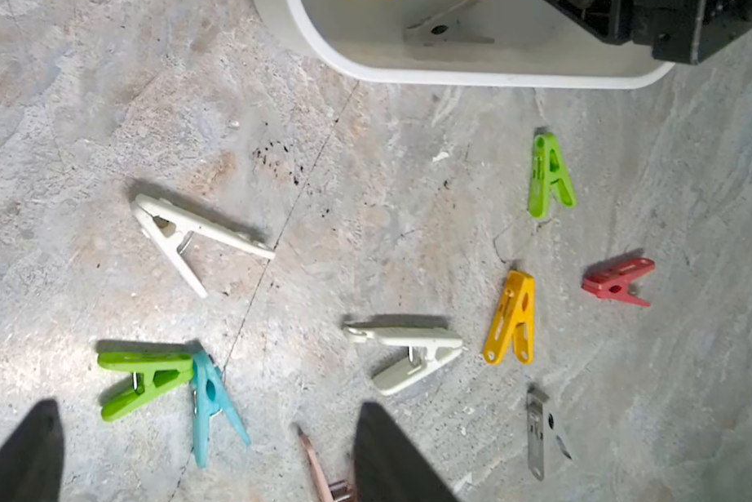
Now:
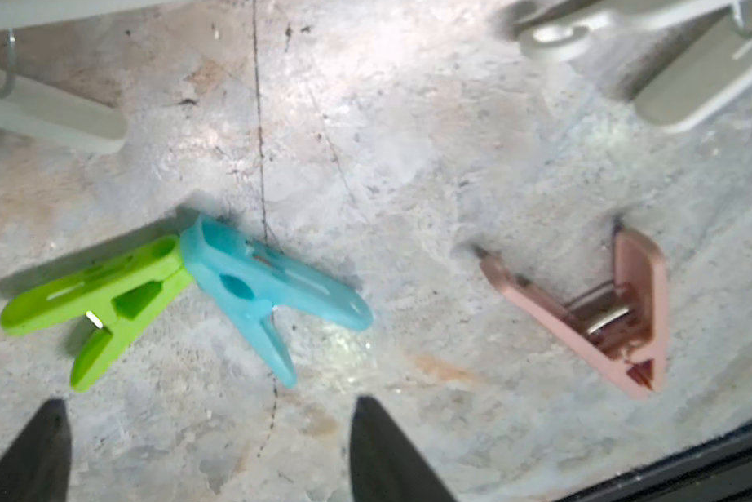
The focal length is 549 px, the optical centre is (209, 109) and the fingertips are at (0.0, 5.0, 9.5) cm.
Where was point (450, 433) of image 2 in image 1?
out of view
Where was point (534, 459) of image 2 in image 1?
out of view
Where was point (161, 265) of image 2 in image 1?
[182, 363]
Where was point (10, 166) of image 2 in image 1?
[146, 285]
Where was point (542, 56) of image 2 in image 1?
[348, 339]
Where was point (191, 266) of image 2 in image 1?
[197, 368]
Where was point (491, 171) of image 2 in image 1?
[317, 387]
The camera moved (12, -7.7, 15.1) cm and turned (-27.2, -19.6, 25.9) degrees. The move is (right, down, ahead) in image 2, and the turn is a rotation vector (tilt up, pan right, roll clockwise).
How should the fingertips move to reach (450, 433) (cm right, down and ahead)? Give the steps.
Same point in image 1: out of view, so can't triangulate
Depth by eye ≈ 19.1 cm
Right of the camera ≈ 8.4 cm
Down from the camera ≈ 10.5 cm
From the fingertips = (right, down, depth) - fingertips = (8.4, 10.5, 19.1) - (0.0, 5.0, 9.5) = (8.4, 5.5, 9.6) cm
Between the fingers? no
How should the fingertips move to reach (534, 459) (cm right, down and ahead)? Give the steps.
Same point in image 1: out of view, so can't triangulate
Depth by eye ≈ 20.3 cm
Right of the camera ≈ 12.1 cm
Down from the camera ≈ 12.1 cm
From the fingertips = (right, down, depth) - fingertips = (12.1, 12.1, 20.3) - (0.0, 5.0, 9.5) = (12.1, 7.1, 10.8) cm
Between the fingers? no
